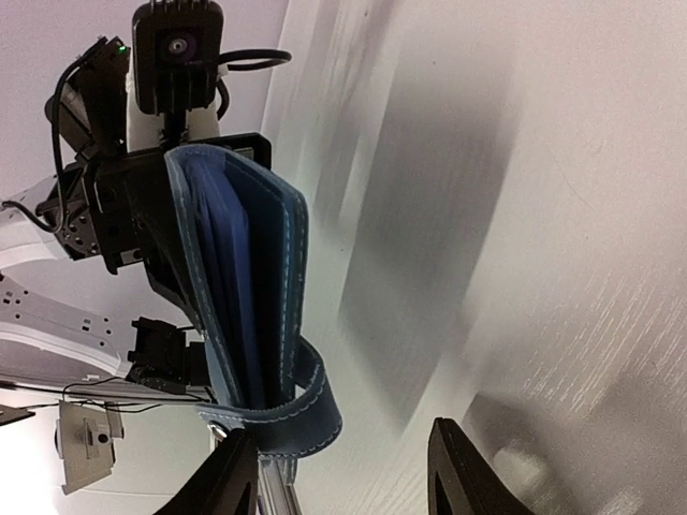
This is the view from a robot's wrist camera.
**how much the gripper must go left-right, up-down and front-back for touching the wallet at pixel (x=292, y=426), in cm?**
left by 1.1, up by 0.8, forward by 0.1

